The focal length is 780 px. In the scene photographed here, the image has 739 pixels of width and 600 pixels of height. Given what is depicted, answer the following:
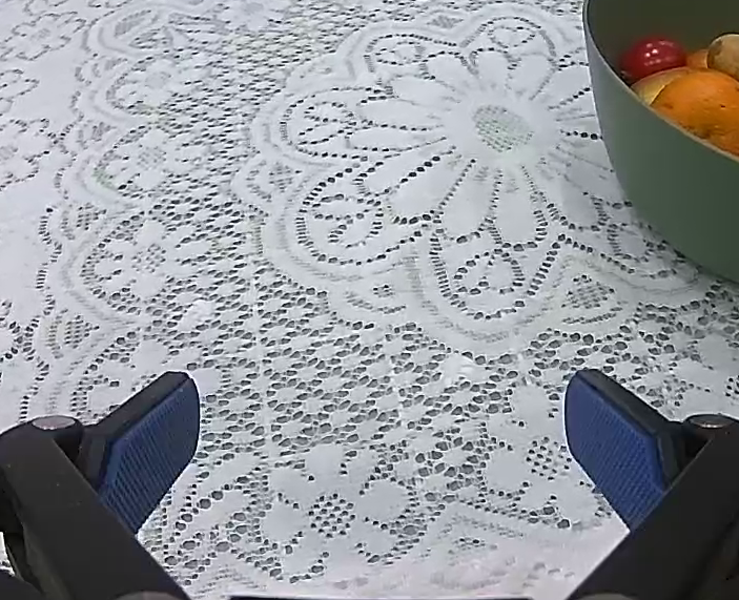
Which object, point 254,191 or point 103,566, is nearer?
point 103,566

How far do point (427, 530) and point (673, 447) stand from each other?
0.160m

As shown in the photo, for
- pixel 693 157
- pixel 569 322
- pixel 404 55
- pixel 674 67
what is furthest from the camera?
pixel 404 55

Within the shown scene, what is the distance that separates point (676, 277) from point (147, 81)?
316 millimetres

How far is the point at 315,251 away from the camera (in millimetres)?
337

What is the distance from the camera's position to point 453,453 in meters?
0.267

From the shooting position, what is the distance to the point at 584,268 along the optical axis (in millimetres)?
315

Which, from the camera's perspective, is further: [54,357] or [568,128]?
[568,128]

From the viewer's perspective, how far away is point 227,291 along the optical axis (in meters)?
0.326

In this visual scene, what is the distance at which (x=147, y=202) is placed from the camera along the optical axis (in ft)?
1.202

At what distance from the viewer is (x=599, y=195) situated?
1.129ft

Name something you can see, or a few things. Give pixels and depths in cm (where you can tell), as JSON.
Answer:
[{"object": "bowl", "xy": [724, 223], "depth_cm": 25.9}, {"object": "white lace cloth", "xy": [167, 170]}]

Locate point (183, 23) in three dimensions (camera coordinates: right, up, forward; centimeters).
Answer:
(-12.5, 18.1, 48.7)

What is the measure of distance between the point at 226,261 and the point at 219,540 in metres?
0.131

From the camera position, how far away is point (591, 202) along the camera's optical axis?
1.121 ft

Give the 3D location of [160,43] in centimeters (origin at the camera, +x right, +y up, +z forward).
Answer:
(-13.5, 16.2, 47.2)

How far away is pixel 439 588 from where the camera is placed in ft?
0.770

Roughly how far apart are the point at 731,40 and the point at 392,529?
0.255 metres
